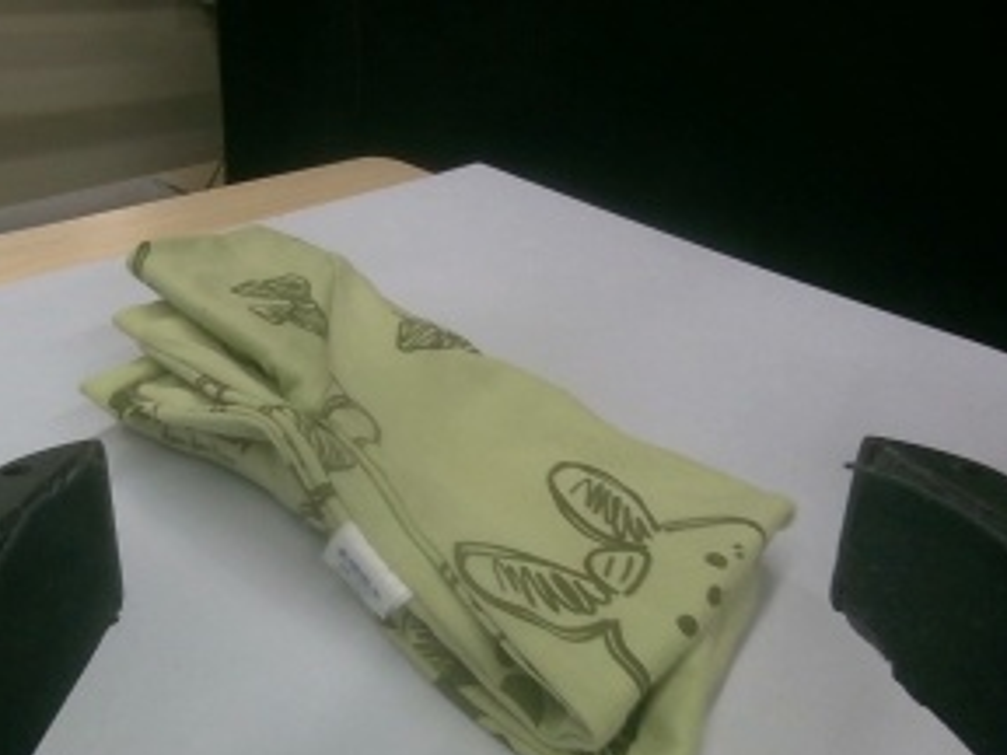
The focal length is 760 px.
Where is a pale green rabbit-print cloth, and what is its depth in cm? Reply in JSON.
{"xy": [568, 547], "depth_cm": 21.7}
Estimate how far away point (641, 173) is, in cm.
79.3
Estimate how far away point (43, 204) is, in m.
1.477
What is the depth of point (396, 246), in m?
0.429
